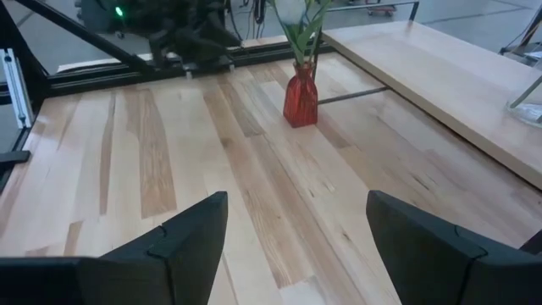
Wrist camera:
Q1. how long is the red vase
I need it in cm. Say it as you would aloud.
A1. Eleven centimetres

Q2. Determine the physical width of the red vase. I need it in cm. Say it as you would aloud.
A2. Six centimetres

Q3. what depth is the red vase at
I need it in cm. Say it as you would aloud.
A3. Forty-nine centimetres

